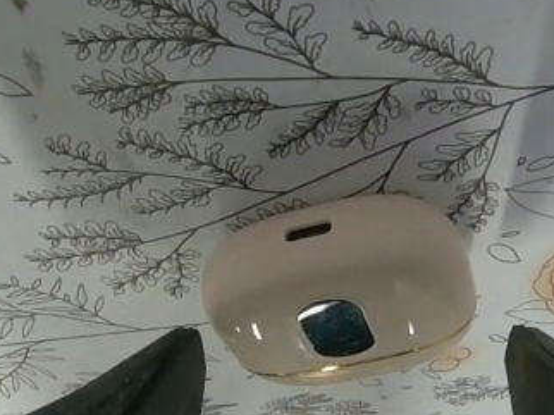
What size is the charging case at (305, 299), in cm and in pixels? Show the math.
Physical size ≈ 5.2 cm
Edge pixels: (210, 321), (468, 263)
Apparent size = sqrt((468 - 210)^2 + (321 - 263)^2) = 264 px
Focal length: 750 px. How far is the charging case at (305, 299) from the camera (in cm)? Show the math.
Depth = focal length * physical size / apparent size = 750 * 5.2 / 264 = 14.8 cm
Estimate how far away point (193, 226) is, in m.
0.153
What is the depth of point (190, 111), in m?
0.129
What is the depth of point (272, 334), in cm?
14.2
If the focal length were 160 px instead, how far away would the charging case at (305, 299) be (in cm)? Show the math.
Depth = focal length * physical size / apparent size = 160 * 5.2 / 264 = 3.2 cm
